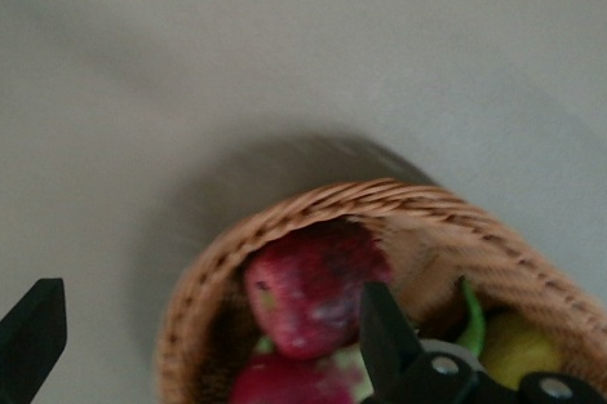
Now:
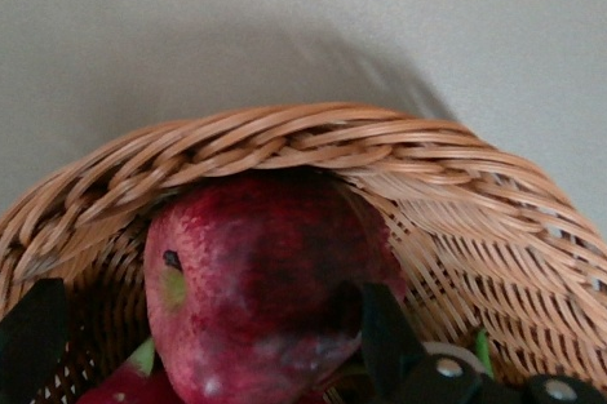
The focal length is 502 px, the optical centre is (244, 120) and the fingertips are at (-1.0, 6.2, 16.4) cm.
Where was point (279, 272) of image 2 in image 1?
[314, 277]
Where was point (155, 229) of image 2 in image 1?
[247, 272]
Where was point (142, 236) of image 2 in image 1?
[239, 279]
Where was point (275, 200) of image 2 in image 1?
[303, 243]
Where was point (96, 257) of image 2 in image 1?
[221, 298]
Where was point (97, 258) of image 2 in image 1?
[222, 299]
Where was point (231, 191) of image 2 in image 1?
[282, 244]
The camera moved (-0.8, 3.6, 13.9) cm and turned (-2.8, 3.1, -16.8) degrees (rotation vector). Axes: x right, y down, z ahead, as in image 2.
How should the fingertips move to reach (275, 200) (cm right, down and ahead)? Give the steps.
In image 1: (303, 243)
Lens distortion: small, but the point shifts too little to triangulate reliably
Estimated depth ≈ 14.5 cm
Right of the camera = (x - centre x) × depth / focal length = (275 - 244) × 14.5 / 502 = 0.9 cm
Down from the camera = (y - centre y) × depth / focal length = (200 - 120) × 14.5 / 502 = 2.3 cm
Offset = (right, down, depth) - fingertips = (0.9, 2.3, 14.5) - (-1.0, 6.2, 16.4) = (1.9, -3.9, -1.9) cm
Between the fingers? no
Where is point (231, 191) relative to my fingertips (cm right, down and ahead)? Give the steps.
In image 1: (282, 244)
Lens distortion: small
Corrected for the turn = (282, 244) rotated by (2.8, -3.1, 16.8) degrees = (221, 220)
Parallax in y = 220 - 191 = 29 px
Pixels from centre = 220 - 120 = 100 px
Depth = (focal length × move down - pixels from centre × move ahead) / parallax = (502 × 3.6 - 100 × 13.9) / 29 = (1807.2 - 1390) / 29 = 417.2 / 29 = 14.4 cm
Right of the camera = (x - centre x) × depth / focal length = (231 - 244) × 14.4 / 502 = -0.4 cm
Down from the camera = (y - centre y) × depth / focal length = (191 - 120) × 14.4 / 502 = 2.0 cm
Offset = (right, down, depth) - fingertips = (-0.4, 2.0, 14.4) - (-1.0, 6.2, 16.4) = (0.6, -4.2, -2.0) cm
Between the fingers? no
